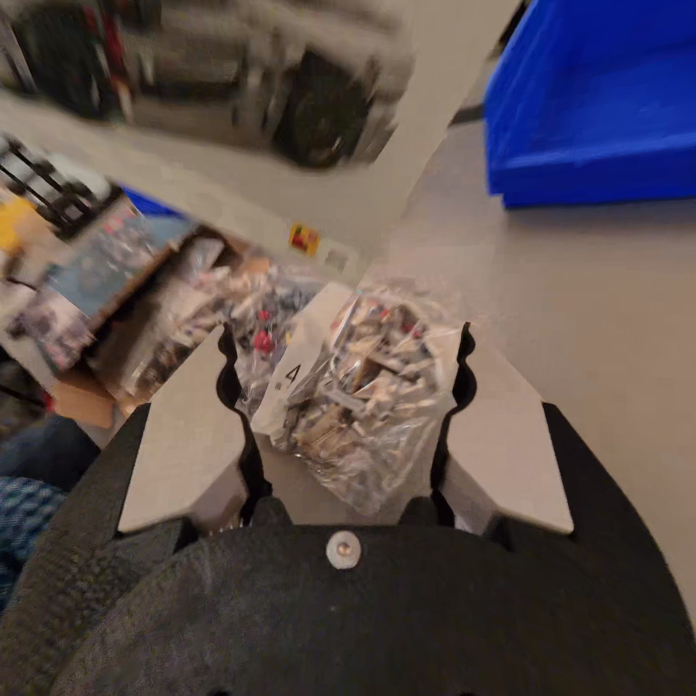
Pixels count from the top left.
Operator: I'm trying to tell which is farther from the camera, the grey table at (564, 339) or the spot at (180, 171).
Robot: The grey table at (564, 339)
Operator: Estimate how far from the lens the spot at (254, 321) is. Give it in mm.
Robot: 342 mm
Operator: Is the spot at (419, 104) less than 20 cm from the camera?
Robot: Yes
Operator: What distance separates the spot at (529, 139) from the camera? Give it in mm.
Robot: 315 mm
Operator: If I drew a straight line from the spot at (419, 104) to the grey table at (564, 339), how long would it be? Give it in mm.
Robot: 167 mm
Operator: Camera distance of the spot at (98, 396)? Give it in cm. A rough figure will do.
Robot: 36 cm
